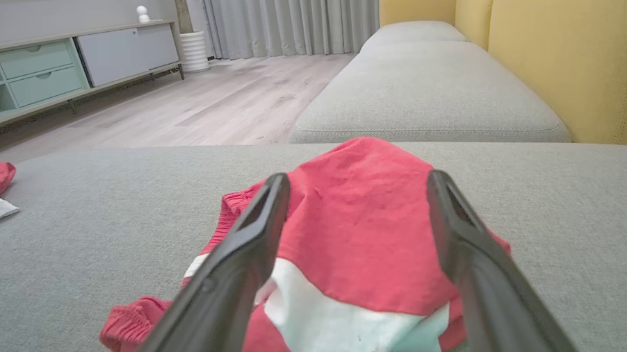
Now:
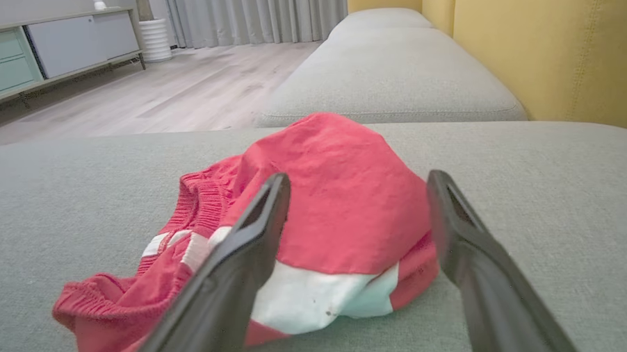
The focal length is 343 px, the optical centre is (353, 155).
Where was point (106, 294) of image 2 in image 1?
[150, 318]
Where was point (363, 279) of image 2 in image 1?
[412, 319]
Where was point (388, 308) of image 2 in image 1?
[436, 350]
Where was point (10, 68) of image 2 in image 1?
[60, 76]
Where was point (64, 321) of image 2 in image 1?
[110, 345]
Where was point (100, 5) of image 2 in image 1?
[144, 18]
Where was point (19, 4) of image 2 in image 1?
[70, 17]
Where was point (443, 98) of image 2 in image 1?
[481, 116]
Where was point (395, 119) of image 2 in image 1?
[431, 137]
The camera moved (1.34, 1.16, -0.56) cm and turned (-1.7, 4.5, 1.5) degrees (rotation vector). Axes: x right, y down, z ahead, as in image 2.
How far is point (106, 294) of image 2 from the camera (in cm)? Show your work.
In image 1: (150, 318)
Lens distortion: small
Without the rotation = (150, 318) rotated by (1.7, -4.5, -1.5) degrees = (120, 319)
Disparity in y = 319 - 294 = 25 px
Pixels from centre = 319 - 155 = 164 px
Depth = (focal length × move down - pixels from centre × move ahead) / disparity = (343 × 1.16 - 164 × (-0.56)) / 25 = (397.88 - (-91.84)) / 25 = 489.72 / 25 = 19.6 cm
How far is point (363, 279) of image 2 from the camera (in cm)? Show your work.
In image 1: (412, 319)
Lens distortion: small
Without the rotation = (412, 319) rotated by (1.7, -4.5, -1.5) degrees = (388, 304)
Disparity in x = 388 - 363 = 25 px
Pixels from centre = 388 - 353 = 35 px
Depth = (focal length × move right - pixels from centre × move ahead) / disparity = (343 × 1.34 - 35 × (-0.56)) / 25 = (459.62 - (-19.6)) / 25 = 479.22 / 25 = 19.2 cm
